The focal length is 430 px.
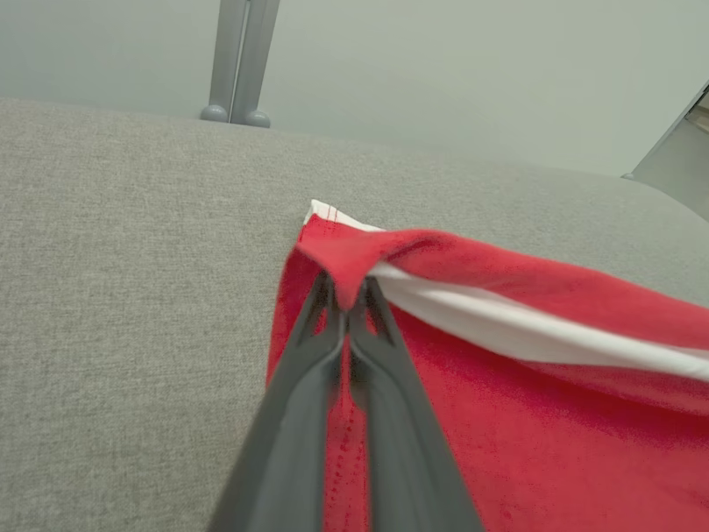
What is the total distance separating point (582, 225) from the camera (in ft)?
1.355

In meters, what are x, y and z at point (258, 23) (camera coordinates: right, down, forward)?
(-0.132, -0.334, 0.570)

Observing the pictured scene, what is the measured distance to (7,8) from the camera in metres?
0.457

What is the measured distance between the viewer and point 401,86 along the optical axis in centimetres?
71.0

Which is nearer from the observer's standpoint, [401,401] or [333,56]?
[401,401]

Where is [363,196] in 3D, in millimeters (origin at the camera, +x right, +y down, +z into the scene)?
(6, -51, 316)

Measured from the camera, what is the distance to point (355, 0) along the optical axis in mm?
591

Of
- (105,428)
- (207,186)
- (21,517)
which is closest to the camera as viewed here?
(21,517)

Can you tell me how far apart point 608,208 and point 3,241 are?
1.756 feet

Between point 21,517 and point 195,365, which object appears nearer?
point 21,517

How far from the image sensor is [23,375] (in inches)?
5.89

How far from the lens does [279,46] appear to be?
0.601m

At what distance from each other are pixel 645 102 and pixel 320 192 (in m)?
0.961

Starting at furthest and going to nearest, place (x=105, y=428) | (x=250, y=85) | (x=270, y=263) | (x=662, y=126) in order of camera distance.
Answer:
(x=662, y=126) → (x=250, y=85) → (x=270, y=263) → (x=105, y=428)

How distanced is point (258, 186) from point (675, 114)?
111.1 cm

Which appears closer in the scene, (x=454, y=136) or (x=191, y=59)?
(x=191, y=59)

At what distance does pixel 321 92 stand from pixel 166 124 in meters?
0.400

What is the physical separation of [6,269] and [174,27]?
48.7 cm

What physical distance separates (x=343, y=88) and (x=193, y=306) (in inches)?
22.56

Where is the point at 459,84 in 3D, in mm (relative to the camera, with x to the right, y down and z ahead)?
(182, -316, 746)

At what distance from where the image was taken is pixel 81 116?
0.291m

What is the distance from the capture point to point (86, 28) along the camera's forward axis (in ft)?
1.647

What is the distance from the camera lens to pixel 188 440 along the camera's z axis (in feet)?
0.509
